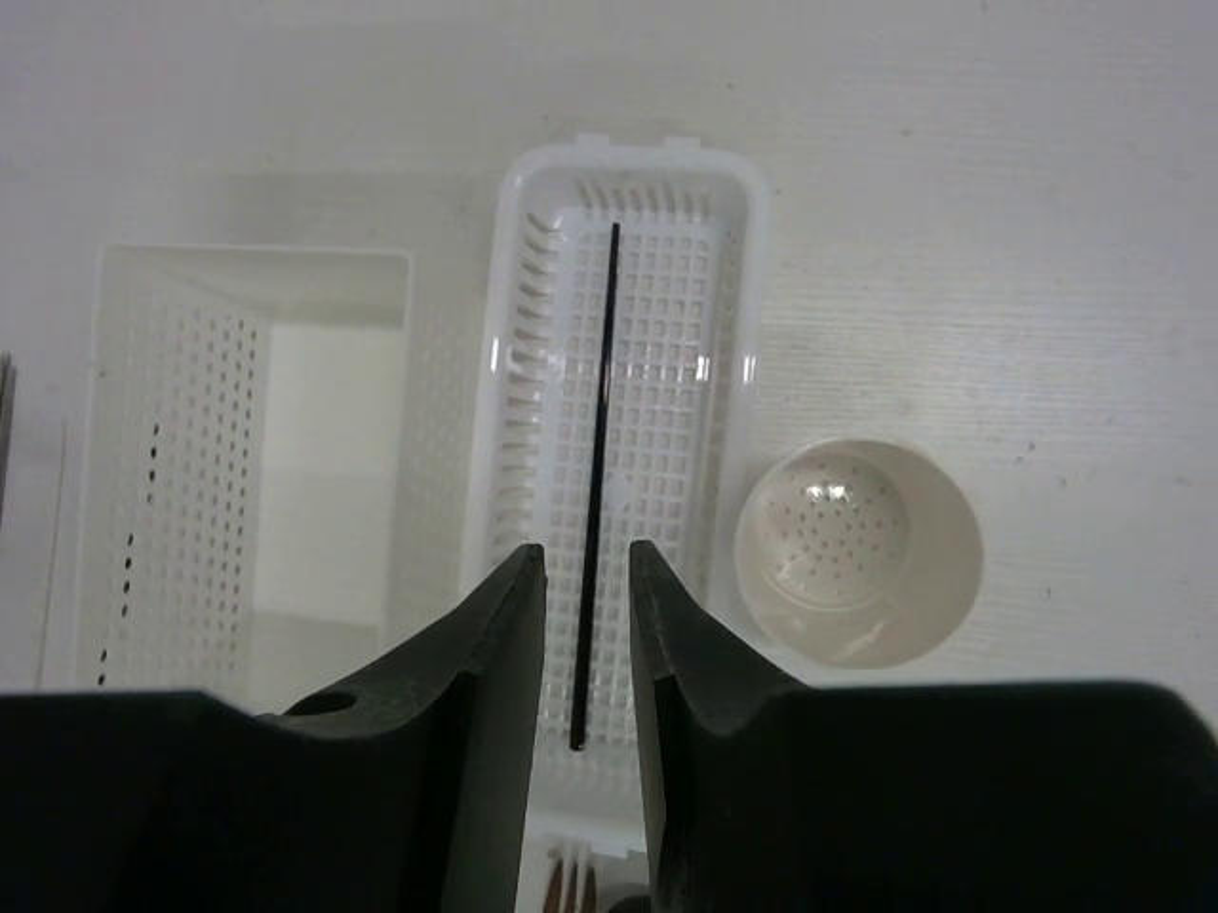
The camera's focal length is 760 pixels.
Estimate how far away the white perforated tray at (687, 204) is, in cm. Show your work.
Physical size ~ 26.5 cm
Edges: (575, 833), (638, 149)
Size in pixels = sqrt((638 - 575)**2 + (833 - 149)**2) = 687 px
Depth = focal length * physical size / size in pixels = 760 * 26.5 / 687 = 29.3 cm
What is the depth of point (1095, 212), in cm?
29.3
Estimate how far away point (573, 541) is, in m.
0.327
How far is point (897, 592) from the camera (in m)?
0.297
